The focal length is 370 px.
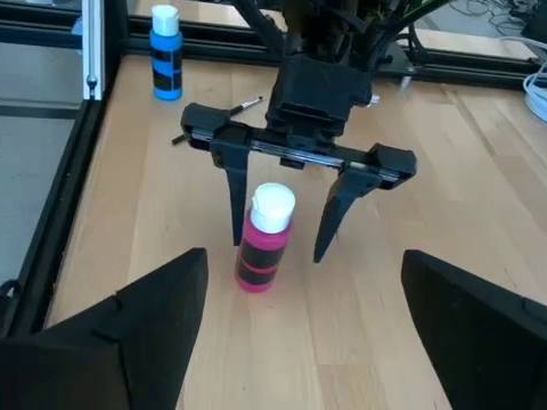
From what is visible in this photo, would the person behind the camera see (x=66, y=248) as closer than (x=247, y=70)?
Yes

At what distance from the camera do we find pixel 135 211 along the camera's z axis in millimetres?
334

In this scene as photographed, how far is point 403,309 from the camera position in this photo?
1.027ft

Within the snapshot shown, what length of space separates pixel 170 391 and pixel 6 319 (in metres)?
0.238

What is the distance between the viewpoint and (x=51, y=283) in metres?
0.282

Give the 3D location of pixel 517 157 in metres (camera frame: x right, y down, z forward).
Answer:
(0.322, -0.062, 0.484)

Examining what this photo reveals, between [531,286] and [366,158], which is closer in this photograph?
[366,158]

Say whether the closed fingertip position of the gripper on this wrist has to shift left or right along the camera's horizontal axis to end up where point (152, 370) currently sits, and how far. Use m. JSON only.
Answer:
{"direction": "left", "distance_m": 0.034}

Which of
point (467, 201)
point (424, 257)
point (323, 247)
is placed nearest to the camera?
point (424, 257)

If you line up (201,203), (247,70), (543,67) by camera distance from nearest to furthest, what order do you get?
(201,203) < (247,70) < (543,67)

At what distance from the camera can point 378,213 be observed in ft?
1.245

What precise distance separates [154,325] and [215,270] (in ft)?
0.789

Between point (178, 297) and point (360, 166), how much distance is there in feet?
0.740

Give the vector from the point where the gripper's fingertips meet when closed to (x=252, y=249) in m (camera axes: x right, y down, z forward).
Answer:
(-0.025, 0.013, 0.147)

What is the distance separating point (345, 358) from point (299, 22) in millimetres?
248

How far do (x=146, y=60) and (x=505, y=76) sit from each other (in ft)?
1.829

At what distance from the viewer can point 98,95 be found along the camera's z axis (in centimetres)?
41.9

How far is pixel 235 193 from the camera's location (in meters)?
0.280

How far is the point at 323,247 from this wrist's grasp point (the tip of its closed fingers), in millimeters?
176

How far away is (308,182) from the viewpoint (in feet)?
1.282

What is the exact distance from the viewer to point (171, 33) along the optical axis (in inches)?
15.15

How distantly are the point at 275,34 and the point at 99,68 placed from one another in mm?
227

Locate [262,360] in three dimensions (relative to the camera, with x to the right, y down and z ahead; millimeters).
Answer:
(-8, 112, 268)

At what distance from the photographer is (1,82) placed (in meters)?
1.642

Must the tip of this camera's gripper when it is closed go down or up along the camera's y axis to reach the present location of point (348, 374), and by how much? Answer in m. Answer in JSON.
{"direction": "down", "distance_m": 0.106}

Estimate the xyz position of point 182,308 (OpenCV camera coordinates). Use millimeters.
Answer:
(-21, 24, 86)
